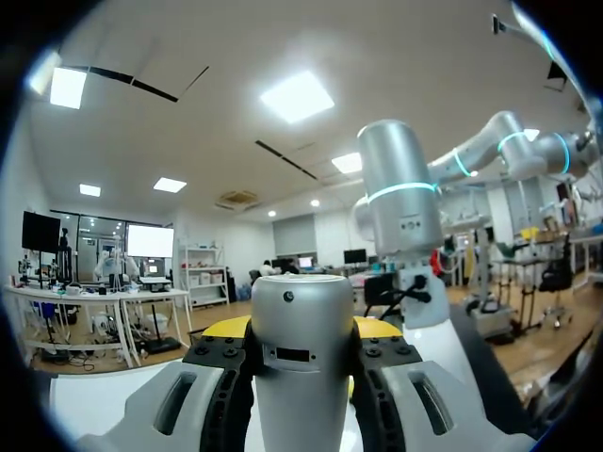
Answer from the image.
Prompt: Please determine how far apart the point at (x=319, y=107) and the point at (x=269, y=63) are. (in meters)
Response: 0.772 meters

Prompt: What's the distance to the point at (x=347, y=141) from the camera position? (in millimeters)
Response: 2702 millimeters

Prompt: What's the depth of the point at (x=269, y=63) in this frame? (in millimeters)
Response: 1269 millimeters

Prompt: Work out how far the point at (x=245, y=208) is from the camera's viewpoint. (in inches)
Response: 209.0 inches

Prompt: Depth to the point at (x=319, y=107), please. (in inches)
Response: 73.5 inches

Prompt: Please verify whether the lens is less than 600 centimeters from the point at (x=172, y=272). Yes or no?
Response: yes

